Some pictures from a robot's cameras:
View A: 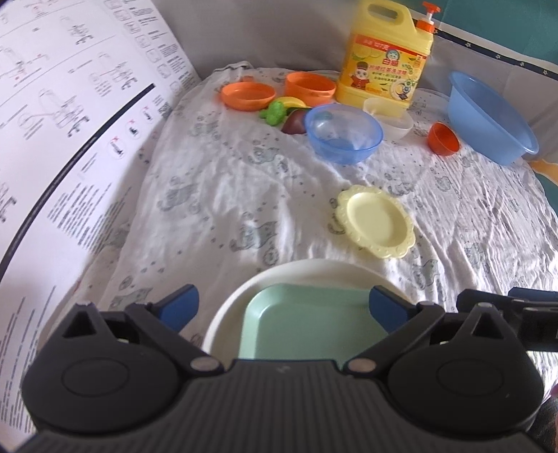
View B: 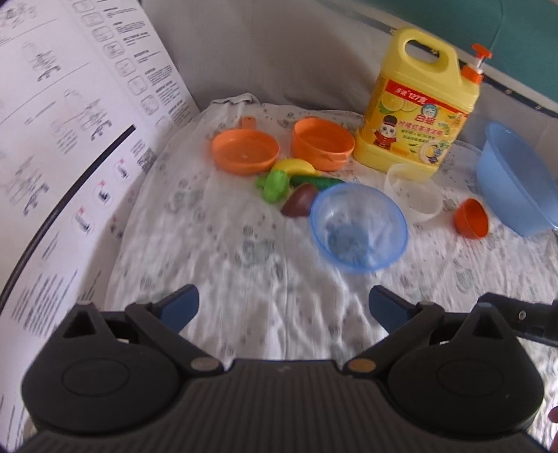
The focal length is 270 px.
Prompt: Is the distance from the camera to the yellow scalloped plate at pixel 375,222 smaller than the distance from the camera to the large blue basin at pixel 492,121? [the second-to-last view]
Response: yep

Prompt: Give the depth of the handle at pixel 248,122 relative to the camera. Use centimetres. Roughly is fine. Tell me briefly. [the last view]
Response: 41 cm, roughly.

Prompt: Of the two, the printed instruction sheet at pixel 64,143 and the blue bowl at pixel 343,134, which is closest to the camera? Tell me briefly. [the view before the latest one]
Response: The printed instruction sheet, I think.

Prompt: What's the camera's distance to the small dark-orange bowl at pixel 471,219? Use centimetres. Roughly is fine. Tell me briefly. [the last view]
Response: It's 34 cm away.

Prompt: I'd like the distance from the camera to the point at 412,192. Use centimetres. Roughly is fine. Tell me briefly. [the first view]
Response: I'd say 33 cm.

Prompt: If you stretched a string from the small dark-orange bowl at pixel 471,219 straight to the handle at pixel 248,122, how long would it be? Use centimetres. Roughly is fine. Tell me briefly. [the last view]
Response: Approximately 39 cm.

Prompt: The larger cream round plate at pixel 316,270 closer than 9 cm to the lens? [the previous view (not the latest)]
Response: nope

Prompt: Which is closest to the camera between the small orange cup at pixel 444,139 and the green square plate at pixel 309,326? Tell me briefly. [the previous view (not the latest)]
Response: The nearer one is the green square plate.

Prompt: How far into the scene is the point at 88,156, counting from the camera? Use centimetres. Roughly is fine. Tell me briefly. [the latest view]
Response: 27 cm or so.

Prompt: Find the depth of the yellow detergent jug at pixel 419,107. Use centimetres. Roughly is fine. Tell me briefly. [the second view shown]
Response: 30 cm.

